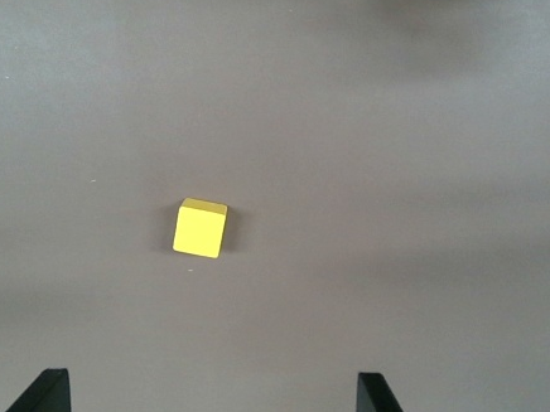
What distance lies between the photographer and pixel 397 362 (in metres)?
0.613

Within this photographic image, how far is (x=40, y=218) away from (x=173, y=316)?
0.635 feet

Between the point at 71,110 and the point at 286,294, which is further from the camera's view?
the point at 286,294

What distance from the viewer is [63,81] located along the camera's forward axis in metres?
0.519

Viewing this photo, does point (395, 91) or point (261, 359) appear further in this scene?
point (261, 359)

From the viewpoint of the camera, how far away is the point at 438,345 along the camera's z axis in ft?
2.004

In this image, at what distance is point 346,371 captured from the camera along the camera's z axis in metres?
0.613

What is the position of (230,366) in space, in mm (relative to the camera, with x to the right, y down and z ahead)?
(-56, 199, 604)

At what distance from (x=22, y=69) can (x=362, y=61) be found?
369 millimetres

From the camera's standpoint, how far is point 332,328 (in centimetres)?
59.9

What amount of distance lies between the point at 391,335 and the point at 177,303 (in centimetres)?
26.5

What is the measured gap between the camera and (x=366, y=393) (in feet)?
0.452

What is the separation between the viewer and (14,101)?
0.521 m

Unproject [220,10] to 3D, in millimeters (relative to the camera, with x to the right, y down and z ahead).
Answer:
(-58, -207, 513)

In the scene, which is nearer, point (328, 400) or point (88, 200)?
point (88, 200)

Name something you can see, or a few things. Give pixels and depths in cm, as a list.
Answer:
- yellow block [199,228]: 51.6 cm

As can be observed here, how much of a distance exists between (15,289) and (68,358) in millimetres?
108

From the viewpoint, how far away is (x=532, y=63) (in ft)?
1.777
